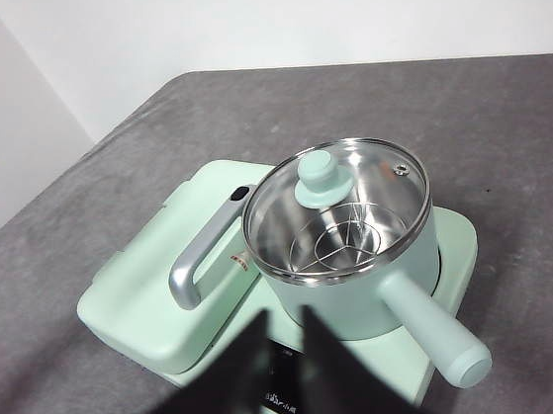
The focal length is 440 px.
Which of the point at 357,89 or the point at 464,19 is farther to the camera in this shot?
the point at 357,89

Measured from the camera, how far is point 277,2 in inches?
32.74

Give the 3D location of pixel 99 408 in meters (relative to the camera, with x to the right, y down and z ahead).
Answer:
(-0.188, 0.214, 0.475)

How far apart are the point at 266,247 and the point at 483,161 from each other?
31.3 cm

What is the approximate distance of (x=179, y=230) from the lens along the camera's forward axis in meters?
0.498

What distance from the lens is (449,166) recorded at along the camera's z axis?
549mm

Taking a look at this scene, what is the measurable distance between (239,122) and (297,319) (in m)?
0.515

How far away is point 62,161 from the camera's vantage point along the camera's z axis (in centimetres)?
136.3

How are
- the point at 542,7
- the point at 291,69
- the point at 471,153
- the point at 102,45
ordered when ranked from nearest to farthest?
the point at 471,153 → the point at 542,7 → the point at 291,69 → the point at 102,45

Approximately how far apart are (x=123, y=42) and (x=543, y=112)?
0.967 meters

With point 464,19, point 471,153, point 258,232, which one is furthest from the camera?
point 464,19

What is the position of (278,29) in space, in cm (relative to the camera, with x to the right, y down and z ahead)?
(0.4, -34.4, 87.0)

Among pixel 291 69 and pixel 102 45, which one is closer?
pixel 291 69

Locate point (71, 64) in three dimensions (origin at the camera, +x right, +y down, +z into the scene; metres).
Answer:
(-0.611, -0.426, 1.357)

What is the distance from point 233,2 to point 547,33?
1.810 feet

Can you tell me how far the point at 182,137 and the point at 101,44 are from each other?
1.712 feet

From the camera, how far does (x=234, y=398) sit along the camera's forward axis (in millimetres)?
77

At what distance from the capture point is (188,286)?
1.309 feet

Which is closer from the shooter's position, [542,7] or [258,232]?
[258,232]

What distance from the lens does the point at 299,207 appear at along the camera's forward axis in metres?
0.389

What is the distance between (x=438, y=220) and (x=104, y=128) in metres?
1.380

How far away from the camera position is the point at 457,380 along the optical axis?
0.859ft

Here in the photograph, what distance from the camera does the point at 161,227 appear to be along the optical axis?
1.693 ft
